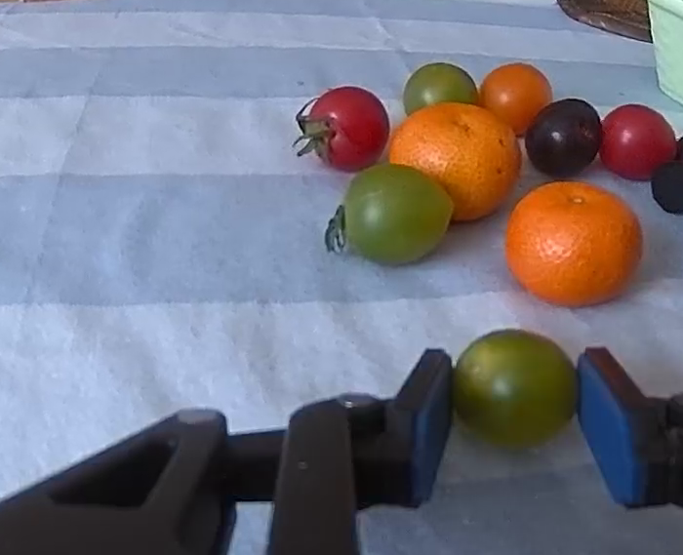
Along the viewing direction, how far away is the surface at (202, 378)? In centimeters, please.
about 17.3 centimeters
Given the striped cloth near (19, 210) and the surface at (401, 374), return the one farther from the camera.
the striped cloth near (19, 210)
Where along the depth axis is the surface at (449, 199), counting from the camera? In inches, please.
about 8.3 inches
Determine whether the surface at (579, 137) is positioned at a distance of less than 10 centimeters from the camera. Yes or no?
no
